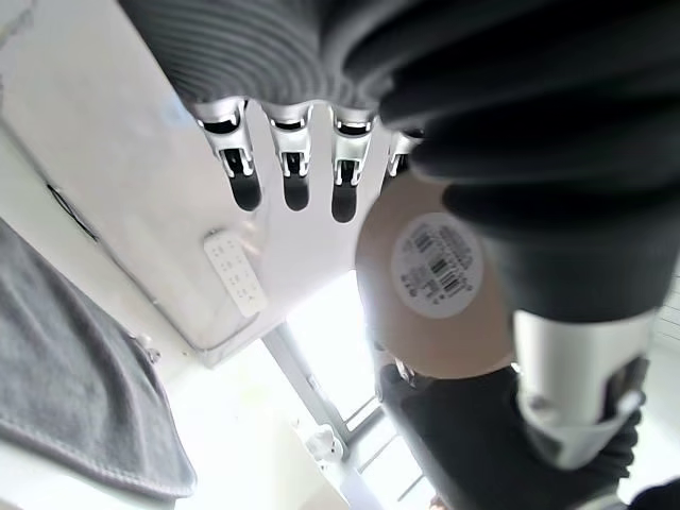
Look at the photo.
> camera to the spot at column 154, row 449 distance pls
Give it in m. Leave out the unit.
0.256
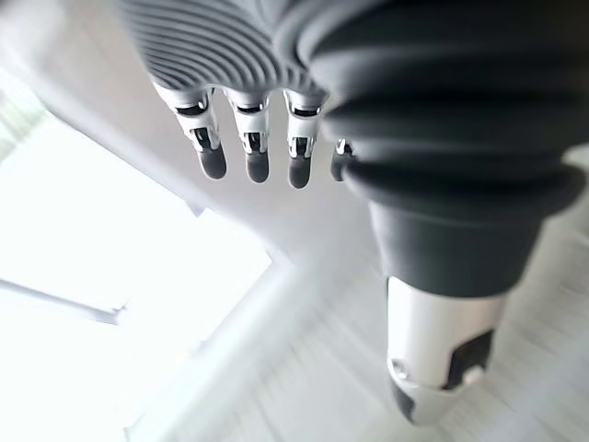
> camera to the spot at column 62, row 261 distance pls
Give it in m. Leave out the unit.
1.613
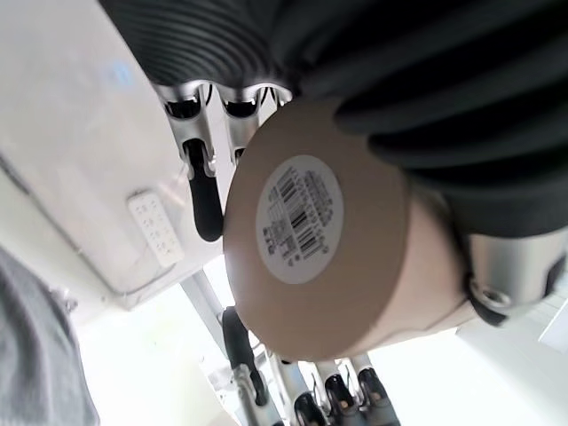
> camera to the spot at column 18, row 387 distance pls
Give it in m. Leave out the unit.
0.204
